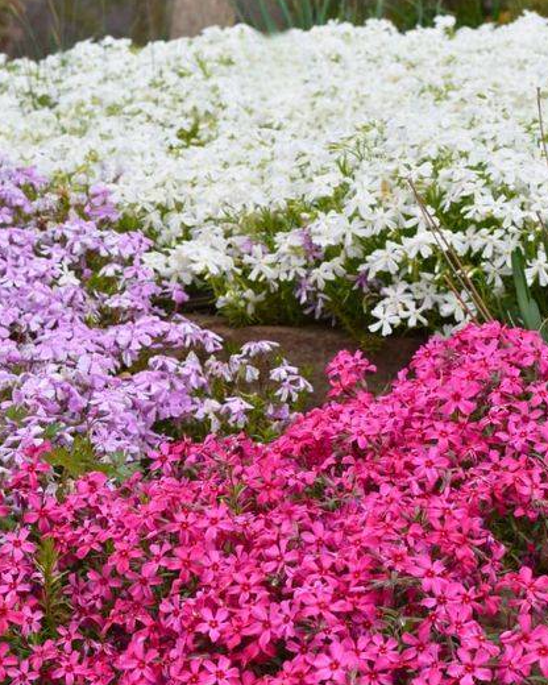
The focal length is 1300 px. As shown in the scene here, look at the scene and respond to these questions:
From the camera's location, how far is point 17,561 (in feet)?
8.97

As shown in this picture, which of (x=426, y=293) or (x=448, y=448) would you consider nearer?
(x=448, y=448)

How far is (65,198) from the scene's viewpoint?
188 inches

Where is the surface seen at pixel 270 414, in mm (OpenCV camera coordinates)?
(-10, 199, 3640)

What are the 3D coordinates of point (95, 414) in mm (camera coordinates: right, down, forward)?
(-467, 187, 3408)

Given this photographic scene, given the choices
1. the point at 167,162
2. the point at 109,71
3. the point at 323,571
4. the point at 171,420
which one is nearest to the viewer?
the point at 323,571

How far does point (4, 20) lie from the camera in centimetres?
1293

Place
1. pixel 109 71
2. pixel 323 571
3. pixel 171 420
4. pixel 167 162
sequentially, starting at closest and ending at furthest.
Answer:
pixel 323 571
pixel 171 420
pixel 167 162
pixel 109 71

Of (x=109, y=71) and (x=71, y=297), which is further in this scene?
(x=109, y=71)

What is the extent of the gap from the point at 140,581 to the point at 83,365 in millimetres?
909

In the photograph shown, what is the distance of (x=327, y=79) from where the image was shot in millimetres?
5429

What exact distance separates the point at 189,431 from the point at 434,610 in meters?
1.48

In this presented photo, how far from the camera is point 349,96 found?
204 inches

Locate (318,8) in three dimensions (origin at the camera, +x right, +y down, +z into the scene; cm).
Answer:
(32, -245, 942)

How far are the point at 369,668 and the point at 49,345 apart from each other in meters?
1.52

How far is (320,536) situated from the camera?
8.68ft

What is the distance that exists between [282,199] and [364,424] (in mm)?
1592

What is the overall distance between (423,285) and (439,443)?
1.09 m

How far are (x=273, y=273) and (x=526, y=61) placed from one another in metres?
2.04

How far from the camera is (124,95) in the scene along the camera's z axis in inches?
225

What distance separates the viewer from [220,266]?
13.5ft

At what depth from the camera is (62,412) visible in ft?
11.3

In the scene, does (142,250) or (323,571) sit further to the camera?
(142,250)
